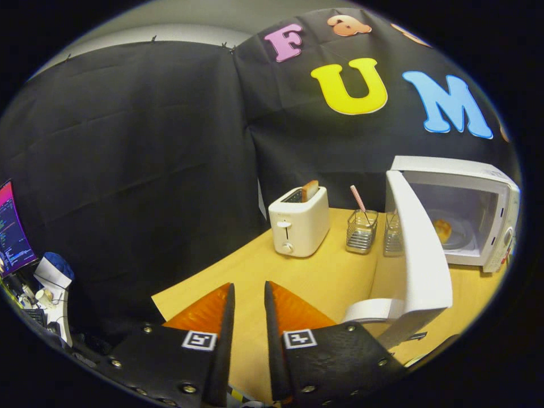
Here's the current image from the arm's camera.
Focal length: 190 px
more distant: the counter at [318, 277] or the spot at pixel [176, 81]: The spot at pixel [176, 81].
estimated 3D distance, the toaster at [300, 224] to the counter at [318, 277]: 15.5 centimetres.
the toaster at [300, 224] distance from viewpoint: 43.8 centimetres.
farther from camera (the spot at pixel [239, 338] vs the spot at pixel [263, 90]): The spot at pixel [263, 90].
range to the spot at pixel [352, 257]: 44.8 centimetres.
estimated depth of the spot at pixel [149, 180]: 59.9 centimetres.
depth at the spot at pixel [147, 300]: 59.0 centimetres.
